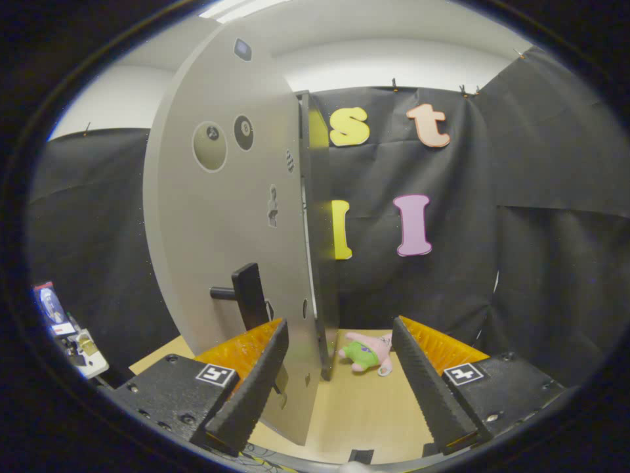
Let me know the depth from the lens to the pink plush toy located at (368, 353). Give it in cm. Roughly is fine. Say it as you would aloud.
Fifty-eight centimetres

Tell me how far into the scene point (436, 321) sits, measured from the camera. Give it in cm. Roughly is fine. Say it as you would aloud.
Eighty-seven centimetres

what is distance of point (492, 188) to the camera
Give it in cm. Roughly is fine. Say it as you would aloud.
Sixty-seven centimetres

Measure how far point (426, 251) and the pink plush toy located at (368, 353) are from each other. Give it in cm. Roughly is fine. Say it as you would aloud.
Fifty-five centimetres

